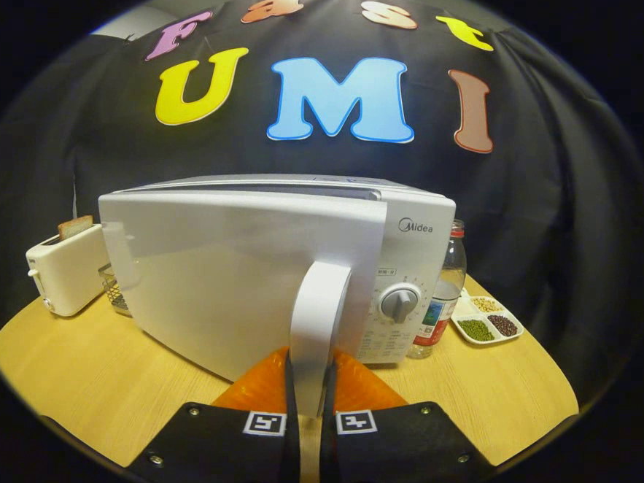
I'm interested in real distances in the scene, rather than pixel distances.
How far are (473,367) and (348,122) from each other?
598 mm

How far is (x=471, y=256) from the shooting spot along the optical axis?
561 mm

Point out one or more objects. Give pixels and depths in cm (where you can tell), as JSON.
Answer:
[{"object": "white microwave", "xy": [413, 239], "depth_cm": 18.3}, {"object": "wire basket", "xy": [114, 290]}, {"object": "wooden table", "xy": [85, 378]}, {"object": "white toaster", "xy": [67, 268]}, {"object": "clear bottle", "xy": [446, 290]}, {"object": "round knob", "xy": [399, 303], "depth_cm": 20.0}]

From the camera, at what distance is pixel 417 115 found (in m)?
0.47

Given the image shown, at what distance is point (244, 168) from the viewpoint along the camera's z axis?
55.6 cm

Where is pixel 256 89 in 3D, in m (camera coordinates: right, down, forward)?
(-0.162, -0.459, 0.483)

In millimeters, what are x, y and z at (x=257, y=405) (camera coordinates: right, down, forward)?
(-25, 74, 71)

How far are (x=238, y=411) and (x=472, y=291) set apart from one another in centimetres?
51.6

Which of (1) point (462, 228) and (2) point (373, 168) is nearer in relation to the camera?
(1) point (462, 228)

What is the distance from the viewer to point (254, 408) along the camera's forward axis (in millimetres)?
69

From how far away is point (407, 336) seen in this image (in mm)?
227

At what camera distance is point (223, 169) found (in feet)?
1.82

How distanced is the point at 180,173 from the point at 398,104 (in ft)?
1.97

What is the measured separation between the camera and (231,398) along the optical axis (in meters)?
0.07

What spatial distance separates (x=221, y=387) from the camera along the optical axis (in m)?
0.20

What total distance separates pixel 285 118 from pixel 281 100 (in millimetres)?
63

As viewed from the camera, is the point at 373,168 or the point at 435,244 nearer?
the point at 435,244
